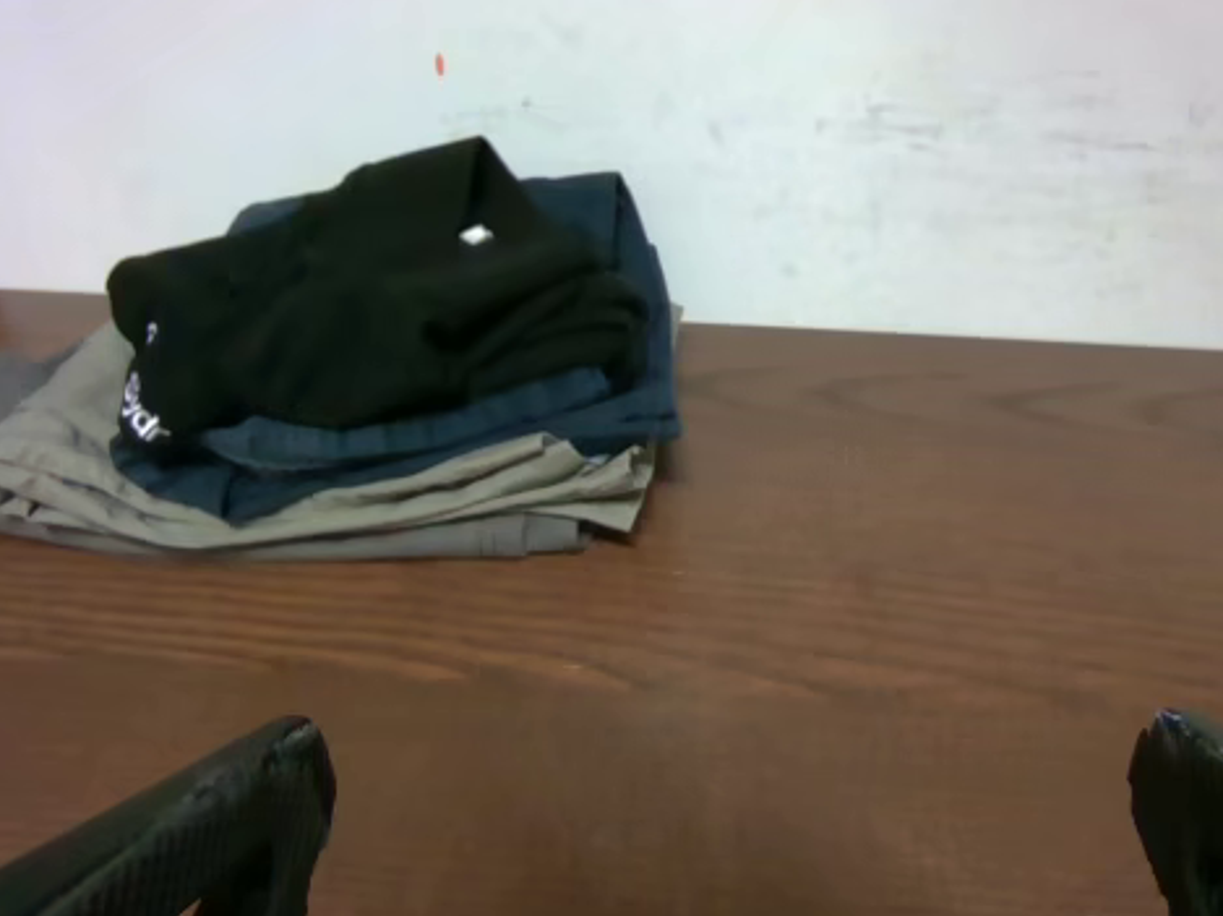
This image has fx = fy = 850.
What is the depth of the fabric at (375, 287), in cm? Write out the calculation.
Real size ≈ 21.0 cm
Edge pixels: (119, 325), (597, 256)
Size in pixels = √((597 - 119)² + (325 - 256)²) = 483 px
Distance = focal length · real size / size in pixels = 850 · 21.0 / 483 = 37.0 cm
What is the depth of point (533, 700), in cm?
31.1
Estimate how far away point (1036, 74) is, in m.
0.52
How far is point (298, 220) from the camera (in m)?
0.44
